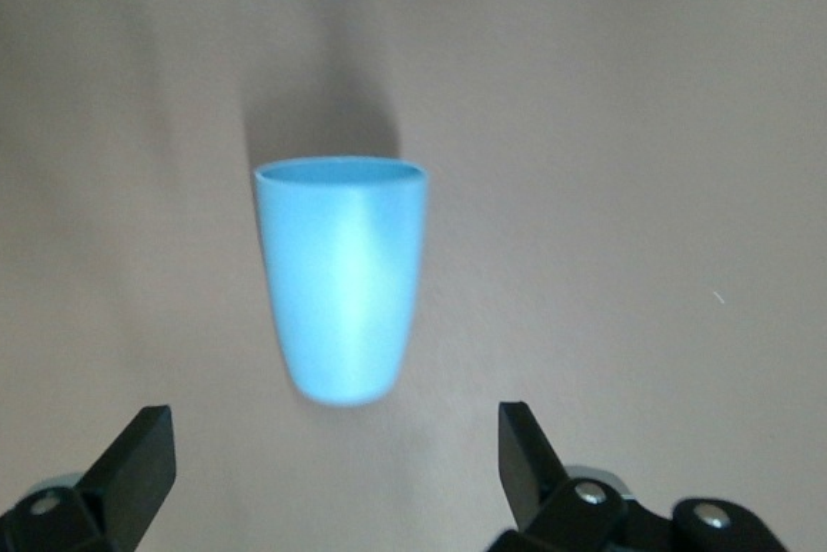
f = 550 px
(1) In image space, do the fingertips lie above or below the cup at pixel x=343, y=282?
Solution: below
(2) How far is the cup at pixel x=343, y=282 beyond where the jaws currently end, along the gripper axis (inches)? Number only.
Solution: 2.6
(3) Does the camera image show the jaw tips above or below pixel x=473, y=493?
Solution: above
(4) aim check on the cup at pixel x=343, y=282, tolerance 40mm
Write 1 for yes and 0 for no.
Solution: 1
